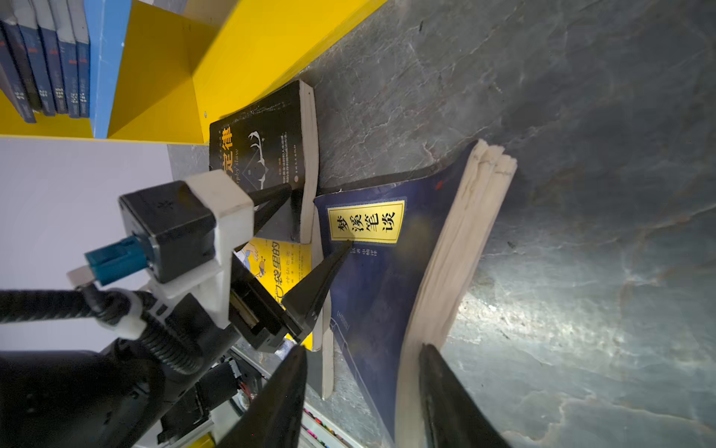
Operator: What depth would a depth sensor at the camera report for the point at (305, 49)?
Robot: 23.4 centimetres.
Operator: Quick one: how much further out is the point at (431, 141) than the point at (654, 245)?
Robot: 6.2 centimetres.
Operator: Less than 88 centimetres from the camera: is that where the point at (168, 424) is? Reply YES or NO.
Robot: YES.
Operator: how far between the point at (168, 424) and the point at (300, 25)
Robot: 53.6 centimetres.
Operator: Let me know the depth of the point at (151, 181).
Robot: 65.3 centimetres.
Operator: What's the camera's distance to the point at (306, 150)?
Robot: 24.2 centimetres.
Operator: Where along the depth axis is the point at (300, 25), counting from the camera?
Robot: 23.4 centimetres.
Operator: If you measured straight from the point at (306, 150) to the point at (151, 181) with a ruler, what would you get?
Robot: 64.2 centimetres.
